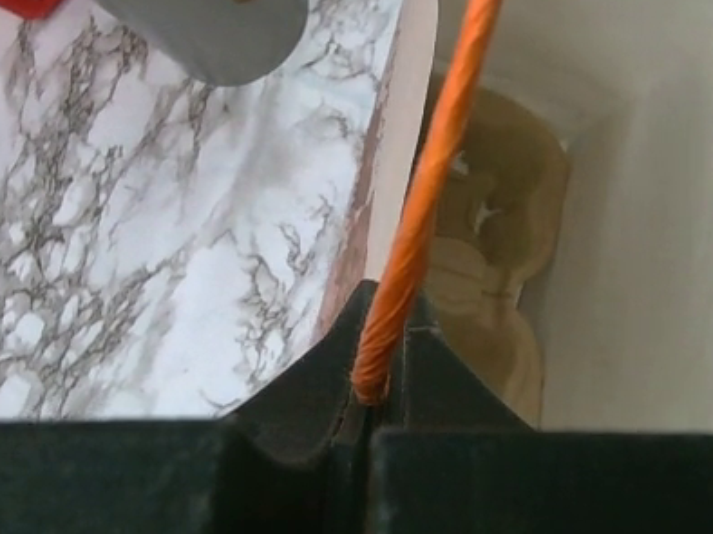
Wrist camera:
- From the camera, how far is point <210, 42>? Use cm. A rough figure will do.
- 42 centimetres
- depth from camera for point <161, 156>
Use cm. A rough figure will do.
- 49 centimetres
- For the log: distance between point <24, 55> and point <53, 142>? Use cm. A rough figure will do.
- 8 centimetres
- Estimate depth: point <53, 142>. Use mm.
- 514 millimetres
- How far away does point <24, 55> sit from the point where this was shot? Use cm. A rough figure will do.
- 53 centimetres
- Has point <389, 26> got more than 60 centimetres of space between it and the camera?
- no
